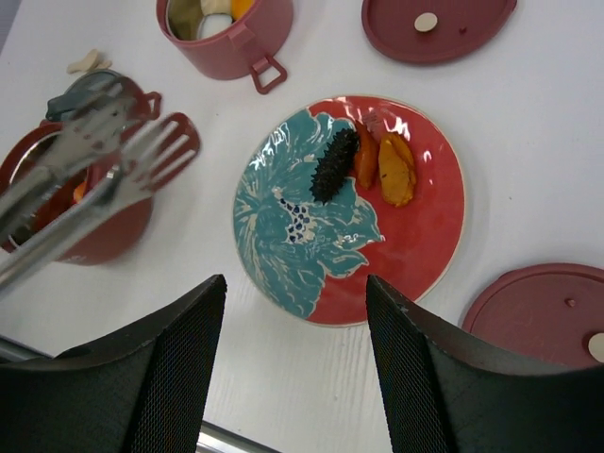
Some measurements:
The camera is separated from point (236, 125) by 16.7 in.
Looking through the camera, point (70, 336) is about 17.2 in away.
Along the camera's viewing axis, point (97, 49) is 21.5 in out.
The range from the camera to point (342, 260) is 13.2 in.
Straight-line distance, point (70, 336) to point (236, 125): 12.6 in.
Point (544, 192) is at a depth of 11.8 in.
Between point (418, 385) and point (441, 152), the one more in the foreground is point (418, 385).
